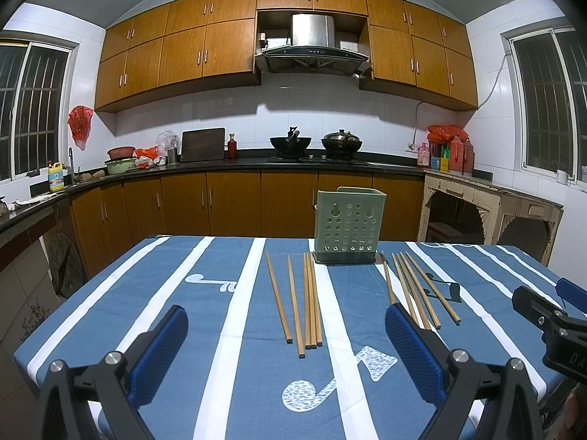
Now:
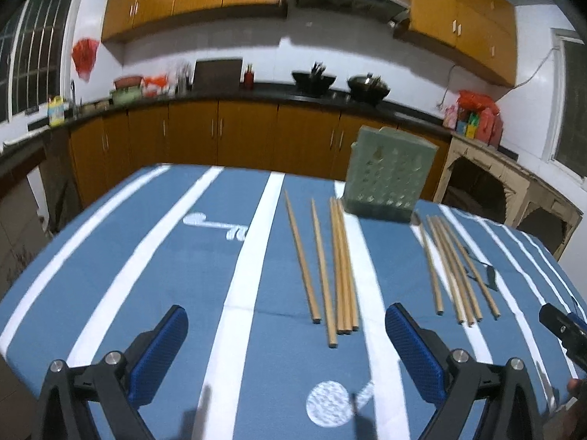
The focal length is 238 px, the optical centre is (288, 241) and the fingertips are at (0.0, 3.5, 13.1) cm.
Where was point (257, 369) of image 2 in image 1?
[245, 375]
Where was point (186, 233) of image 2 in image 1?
[188, 289]
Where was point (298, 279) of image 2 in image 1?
[276, 314]
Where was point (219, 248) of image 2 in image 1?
[215, 298]
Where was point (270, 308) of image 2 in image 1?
[255, 335]
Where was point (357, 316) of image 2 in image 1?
[321, 336]
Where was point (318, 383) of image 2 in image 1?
[291, 382]
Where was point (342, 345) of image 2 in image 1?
[309, 356]
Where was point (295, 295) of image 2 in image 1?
[273, 325]
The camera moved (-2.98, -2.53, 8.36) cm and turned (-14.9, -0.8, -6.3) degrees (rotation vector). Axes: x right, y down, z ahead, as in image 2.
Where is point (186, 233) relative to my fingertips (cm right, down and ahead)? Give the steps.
In image 1: (188, 289)
Lens distortion: too large to triangulate
Estimated depth ≈ 29.4 cm
Right of the camera ≈ -13.5 cm
Down from the camera ≈ -1.0 cm
From the fingertips = (right, down, depth) − fingertips = (-13.5, -1.0, 29.4) − (0.0, 3.5, 13.1) = (-13.5, -4.5, 16.3) cm
Between the fingers? no
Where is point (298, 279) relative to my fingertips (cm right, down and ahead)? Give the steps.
In image 1: (276, 314)
Lens distortion: too large to triangulate
Estimated depth ≈ 25.2 cm
Right of the camera = (x − centre x) × depth / focal length = (298 − 288) × 25.2 / 238 = 1.1 cm
Down from the camera = (y − centre y) × depth / focal length = (279 − 241) × 25.2 / 238 = 4.0 cm
From the fingertips = (right, down, depth) − fingertips = (1.1, 4.0, 25.2) − (0.0, 3.5, 13.1) = (1.1, 0.5, 12.1) cm
Between the fingers? no
